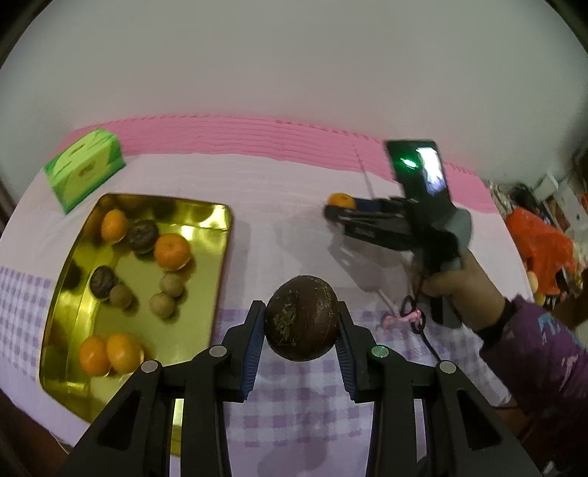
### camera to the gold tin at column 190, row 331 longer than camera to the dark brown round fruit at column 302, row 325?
yes

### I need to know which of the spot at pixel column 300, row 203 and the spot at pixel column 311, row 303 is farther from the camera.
the spot at pixel column 300, row 203

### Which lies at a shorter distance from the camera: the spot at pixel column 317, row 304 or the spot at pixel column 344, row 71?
the spot at pixel column 317, row 304

